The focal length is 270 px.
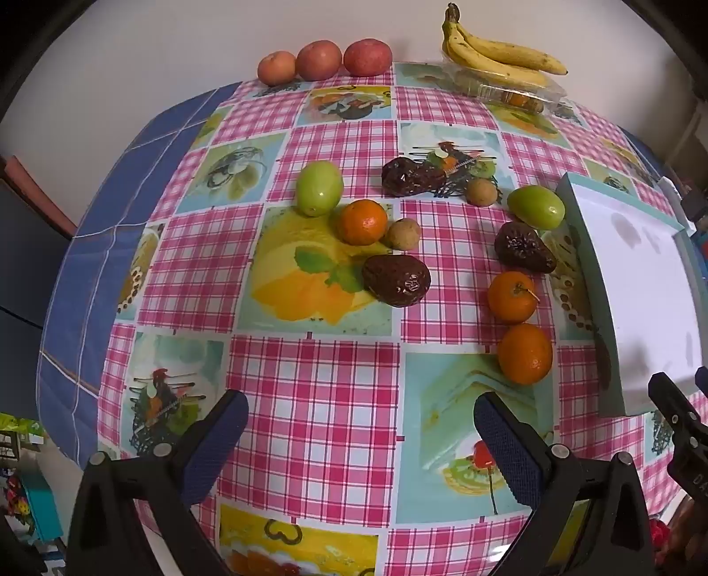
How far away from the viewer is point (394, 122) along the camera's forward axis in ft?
0.832

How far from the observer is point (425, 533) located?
129 millimetres

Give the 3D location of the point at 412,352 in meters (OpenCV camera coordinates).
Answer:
(0.035, 0.027, 0.176)

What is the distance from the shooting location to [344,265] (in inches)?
7.95

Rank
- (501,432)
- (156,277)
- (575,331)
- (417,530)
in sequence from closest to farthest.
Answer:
(501,432) < (417,530) < (575,331) < (156,277)

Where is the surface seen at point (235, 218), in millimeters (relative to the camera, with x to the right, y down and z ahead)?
(-116, -88, 228)

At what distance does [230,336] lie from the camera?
0.623 ft

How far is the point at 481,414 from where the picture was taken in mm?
91

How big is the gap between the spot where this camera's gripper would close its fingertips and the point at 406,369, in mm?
52

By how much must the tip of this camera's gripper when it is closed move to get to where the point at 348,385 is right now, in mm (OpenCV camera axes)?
(-6, 13, 41)

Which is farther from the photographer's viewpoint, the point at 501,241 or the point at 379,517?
the point at 501,241

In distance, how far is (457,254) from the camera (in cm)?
19.8

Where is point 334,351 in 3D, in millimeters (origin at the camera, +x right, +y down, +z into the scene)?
(-16, 27, 180)

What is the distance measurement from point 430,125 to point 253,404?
0.326m

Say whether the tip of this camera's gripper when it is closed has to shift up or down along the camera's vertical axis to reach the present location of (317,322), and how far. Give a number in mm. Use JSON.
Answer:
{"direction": "up", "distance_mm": 27}

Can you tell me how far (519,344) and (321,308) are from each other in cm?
13.5

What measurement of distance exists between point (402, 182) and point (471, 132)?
0.483 feet

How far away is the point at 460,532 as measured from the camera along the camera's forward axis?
12.5cm

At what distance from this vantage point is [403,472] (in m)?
0.147

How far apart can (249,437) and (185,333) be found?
0.102m

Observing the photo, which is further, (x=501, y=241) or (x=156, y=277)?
(x=156, y=277)

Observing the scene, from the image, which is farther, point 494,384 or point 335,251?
point 335,251

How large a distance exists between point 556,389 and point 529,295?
7.7 centimetres

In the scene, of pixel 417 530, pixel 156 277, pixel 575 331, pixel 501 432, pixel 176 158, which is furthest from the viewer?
pixel 176 158

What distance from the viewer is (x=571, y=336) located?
16.8 cm

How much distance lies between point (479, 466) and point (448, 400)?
0.051 meters

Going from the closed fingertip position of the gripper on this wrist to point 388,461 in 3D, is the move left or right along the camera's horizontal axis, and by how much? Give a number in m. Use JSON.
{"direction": "right", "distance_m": 0.019}
